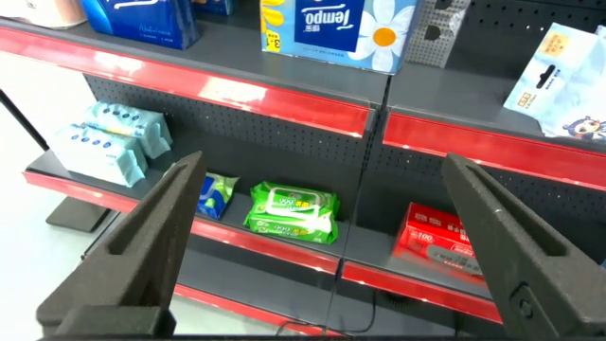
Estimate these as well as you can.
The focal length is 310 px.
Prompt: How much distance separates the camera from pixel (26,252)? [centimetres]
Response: 109.3 cm

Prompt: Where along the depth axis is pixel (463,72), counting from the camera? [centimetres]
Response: 44.3 cm

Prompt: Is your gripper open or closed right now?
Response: It's open.

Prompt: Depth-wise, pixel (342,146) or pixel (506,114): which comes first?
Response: pixel (506,114)

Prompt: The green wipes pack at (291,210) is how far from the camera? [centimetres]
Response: 65.4 cm

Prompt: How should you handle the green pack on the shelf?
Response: Grip it gently around its sides, since the soft wrapper could get crushed or torn.

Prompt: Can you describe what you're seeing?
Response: Dark store-style shelves with red front strips hold a few packaged goods, including green and pale blue soft packs, a red box and a Tempo package, with two dark gripper fingers in the foreground.

